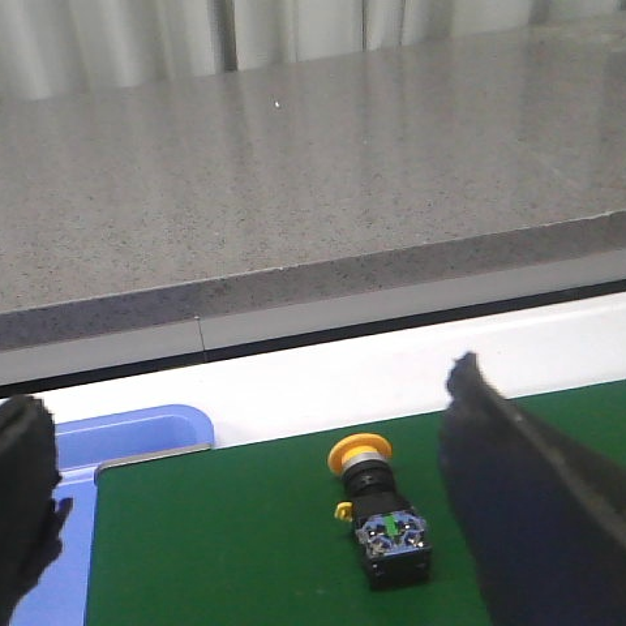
Query: Robot, how far forward along the approach axis is the blue bin at pixel [88, 442] from your fingertips? In centimetres, please. Just the number.
Result: 33.4
Query: In which direction and by how much should the end effector translate sideways to align with the blue bin at pixel [88, 442]? In centimetres, please.
Result: left by 12.0
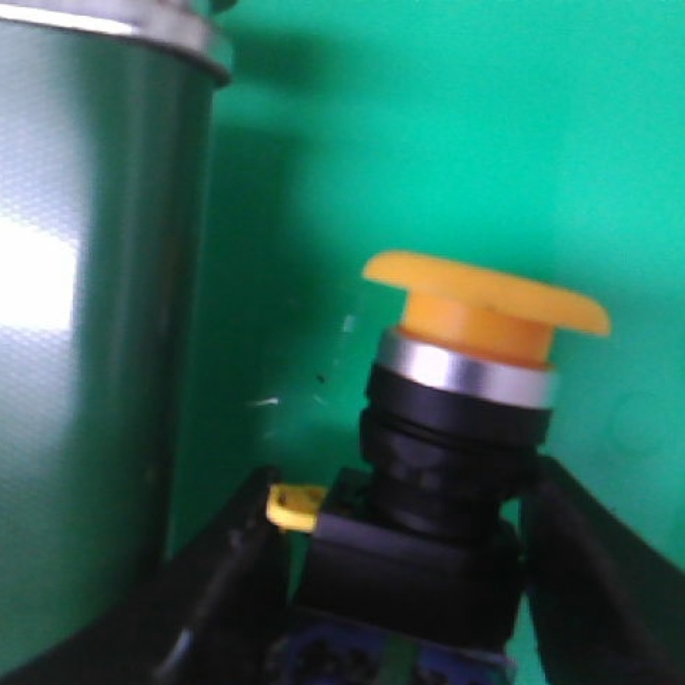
Query: In which direction and by how much should the end effector translate sideways to align with the green container at pixel [77, 113]? In centimetres, please.
Result: left by 4.3
